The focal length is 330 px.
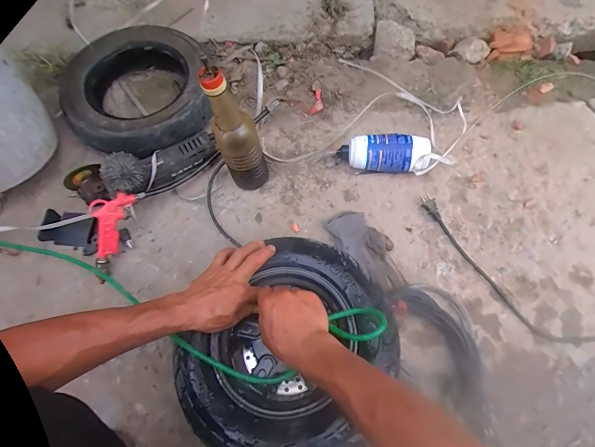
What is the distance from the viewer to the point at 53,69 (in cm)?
87.8

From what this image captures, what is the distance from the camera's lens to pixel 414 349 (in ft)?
1.966

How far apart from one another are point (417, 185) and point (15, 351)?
683 millimetres

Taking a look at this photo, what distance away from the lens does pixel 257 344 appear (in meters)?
0.516

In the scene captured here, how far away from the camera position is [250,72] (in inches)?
33.52

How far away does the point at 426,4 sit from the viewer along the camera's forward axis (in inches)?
33.64

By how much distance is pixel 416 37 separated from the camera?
2.809 ft

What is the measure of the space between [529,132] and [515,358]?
0.475 metres

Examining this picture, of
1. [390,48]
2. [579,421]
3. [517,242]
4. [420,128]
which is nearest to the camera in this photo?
[579,421]

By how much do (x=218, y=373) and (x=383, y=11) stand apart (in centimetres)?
95.0

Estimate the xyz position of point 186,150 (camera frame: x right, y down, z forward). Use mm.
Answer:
(-231, -152, 693)

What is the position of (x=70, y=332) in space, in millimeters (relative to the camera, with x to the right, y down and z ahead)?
(-266, 128, 392)

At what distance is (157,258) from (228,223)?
0.520ft

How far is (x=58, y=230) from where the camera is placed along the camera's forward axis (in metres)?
0.684

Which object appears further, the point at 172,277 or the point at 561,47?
the point at 561,47

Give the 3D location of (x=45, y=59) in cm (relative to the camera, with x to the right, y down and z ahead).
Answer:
(-67.4, -43.8, 89.6)

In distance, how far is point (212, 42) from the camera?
85.7cm

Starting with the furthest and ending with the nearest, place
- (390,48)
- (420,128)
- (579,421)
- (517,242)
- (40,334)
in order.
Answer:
(390,48)
(420,128)
(517,242)
(579,421)
(40,334)

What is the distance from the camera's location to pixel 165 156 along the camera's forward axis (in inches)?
26.76

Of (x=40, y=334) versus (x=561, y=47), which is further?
(x=561, y=47)

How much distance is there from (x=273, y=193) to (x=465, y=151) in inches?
16.70

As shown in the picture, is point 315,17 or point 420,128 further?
point 315,17

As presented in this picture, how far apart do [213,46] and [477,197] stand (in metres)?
0.734
